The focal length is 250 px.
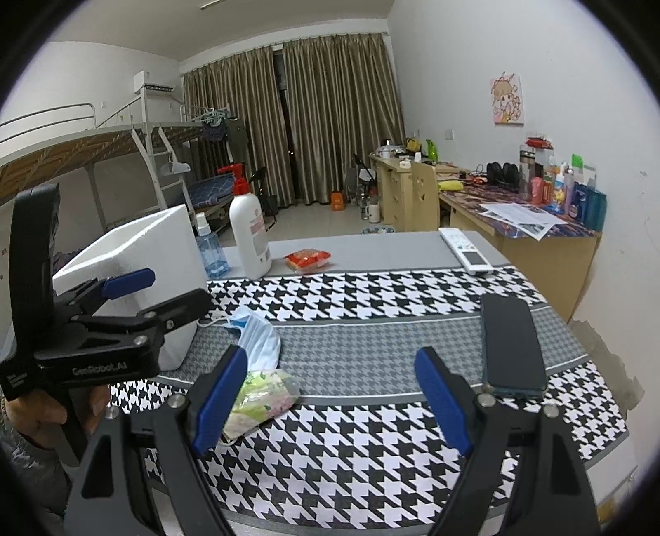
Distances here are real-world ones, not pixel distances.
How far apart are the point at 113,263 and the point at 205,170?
4221 mm

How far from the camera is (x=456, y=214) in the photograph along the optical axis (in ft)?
2.742

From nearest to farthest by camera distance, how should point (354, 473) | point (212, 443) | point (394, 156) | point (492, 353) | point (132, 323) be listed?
point (212, 443) → point (132, 323) → point (354, 473) → point (492, 353) → point (394, 156)

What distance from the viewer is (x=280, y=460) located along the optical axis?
0.549 feet

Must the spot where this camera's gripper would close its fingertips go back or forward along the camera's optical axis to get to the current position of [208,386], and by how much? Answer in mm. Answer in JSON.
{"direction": "back", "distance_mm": 48}

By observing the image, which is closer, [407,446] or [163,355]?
[407,446]

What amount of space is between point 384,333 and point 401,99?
12.472ft

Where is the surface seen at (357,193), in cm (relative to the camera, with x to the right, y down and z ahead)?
(36.9, -119.3, 328.0)

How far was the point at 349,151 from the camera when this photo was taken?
11.130ft

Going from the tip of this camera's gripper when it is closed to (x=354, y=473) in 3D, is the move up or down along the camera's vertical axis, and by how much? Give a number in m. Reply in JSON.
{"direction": "down", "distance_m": 0.112}

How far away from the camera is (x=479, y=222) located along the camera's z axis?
62.1 cm

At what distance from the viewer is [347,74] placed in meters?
2.753

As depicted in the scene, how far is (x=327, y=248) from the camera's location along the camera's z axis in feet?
1.673

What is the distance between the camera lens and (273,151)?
340.8cm

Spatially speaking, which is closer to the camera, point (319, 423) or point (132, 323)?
point (132, 323)

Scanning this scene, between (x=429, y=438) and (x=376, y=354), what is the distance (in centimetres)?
11.2

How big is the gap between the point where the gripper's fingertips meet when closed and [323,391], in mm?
122

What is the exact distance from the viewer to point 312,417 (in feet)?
0.668

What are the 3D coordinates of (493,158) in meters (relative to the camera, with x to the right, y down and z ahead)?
(1.025, -0.769, 1.212)

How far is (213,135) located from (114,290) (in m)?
3.108

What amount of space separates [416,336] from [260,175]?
290.9 centimetres

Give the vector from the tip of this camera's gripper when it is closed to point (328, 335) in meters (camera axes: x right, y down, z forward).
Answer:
(-0.003, 0.028, 0.166)

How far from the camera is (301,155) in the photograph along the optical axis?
3.434 m

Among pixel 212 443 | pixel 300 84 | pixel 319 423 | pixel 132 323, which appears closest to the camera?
pixel 212 443

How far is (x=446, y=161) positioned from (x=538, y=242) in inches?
70.02

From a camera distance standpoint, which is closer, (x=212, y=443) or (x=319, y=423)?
(x=212, y=443)

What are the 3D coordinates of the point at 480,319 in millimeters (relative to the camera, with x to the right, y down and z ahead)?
(194, 49, 283)
